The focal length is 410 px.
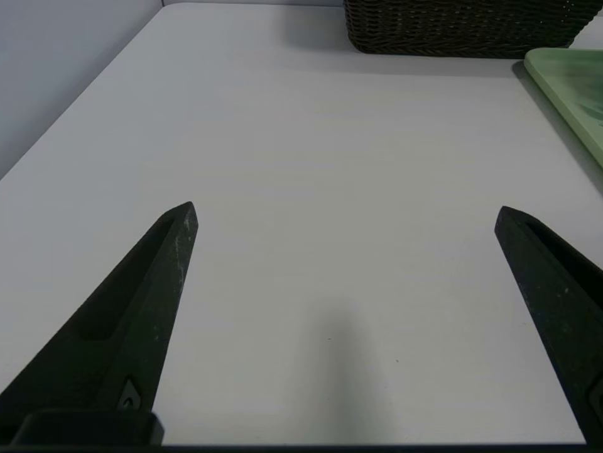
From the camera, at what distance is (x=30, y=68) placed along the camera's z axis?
330 mm

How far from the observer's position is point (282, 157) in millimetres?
303

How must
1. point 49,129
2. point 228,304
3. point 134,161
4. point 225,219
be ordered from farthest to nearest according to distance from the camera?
point 49,129, point 134,161, point 225,219, point 228,304

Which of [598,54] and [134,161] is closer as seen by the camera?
[134,161]

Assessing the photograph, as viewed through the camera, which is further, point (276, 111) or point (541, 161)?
point (276, 111)

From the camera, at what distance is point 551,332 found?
0.093m

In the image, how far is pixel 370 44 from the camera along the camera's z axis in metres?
0.433

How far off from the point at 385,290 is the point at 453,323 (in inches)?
1.48

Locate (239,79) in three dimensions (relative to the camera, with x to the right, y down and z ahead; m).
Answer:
(-0.060, -0.143, 0.396)

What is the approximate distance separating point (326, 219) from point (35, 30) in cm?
29.1

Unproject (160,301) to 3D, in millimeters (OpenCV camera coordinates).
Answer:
(-32, 17, 93)

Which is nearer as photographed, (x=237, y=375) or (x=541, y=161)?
(x=237, y=375)

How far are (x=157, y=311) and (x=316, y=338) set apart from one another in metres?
0.117

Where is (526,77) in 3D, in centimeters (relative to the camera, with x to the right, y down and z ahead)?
(23.0, -15.2, 40.4)

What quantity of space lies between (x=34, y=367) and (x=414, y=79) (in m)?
0.402

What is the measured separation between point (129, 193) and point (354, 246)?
154mm

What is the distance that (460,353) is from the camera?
0.618ft

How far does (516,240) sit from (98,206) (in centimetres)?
24.6

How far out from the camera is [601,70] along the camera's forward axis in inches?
16.11

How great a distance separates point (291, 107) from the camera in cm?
35.6

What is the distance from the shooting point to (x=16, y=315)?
20.5cm

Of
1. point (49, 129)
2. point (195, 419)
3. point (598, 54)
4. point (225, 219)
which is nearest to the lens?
point (195, 419)

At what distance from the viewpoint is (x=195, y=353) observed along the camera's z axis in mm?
190
